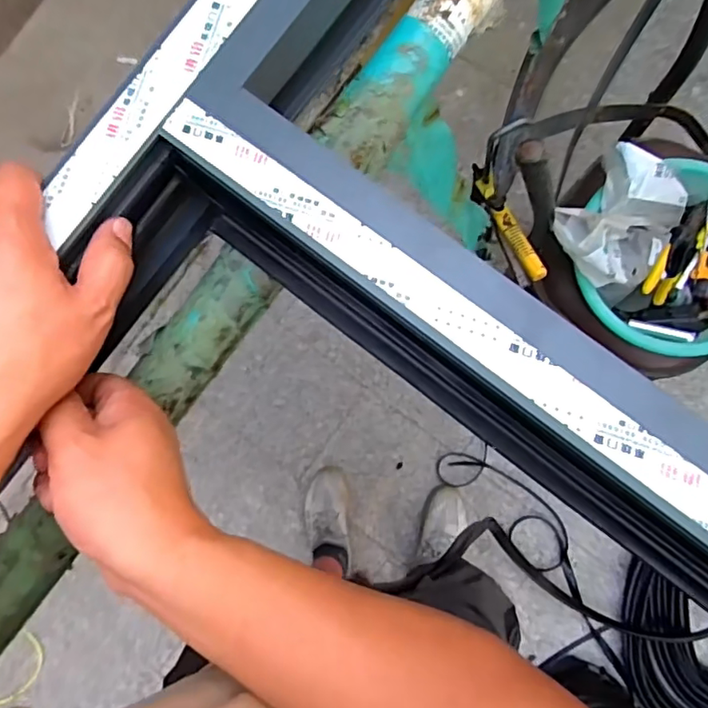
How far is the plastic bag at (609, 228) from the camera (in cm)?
91.5
